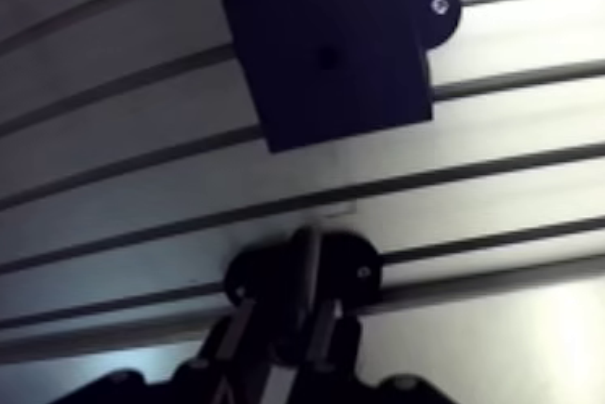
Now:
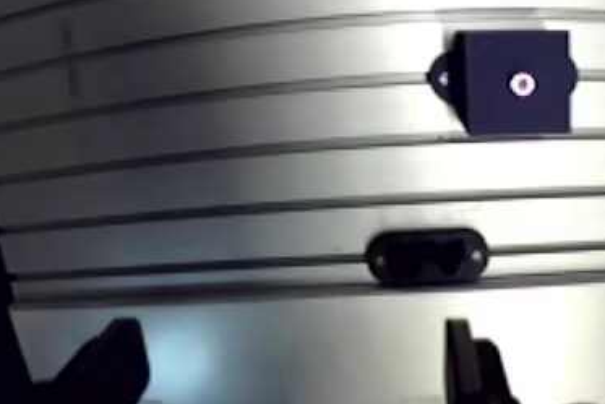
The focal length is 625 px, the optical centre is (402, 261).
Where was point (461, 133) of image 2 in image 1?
hidden
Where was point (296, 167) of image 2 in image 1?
[115, 194]
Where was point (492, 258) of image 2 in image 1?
[387, 267]
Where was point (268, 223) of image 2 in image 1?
[110, 260]
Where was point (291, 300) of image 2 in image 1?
[160, 343]
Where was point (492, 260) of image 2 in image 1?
[388, 269]
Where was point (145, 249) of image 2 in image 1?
[5, 302]
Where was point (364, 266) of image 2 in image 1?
[223, 296]
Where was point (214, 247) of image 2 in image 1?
[67, 292]
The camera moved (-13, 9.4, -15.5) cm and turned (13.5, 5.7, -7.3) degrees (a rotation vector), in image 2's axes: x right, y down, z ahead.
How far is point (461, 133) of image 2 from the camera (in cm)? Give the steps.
Match in image 1: hidden, so can't triangulate
Depth ≈ 50.1 cm
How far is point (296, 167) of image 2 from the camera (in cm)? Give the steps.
Match in image 1: (115, 194)
Lens distortion: too large to triangulate
Depth ≈ 50.5 cm
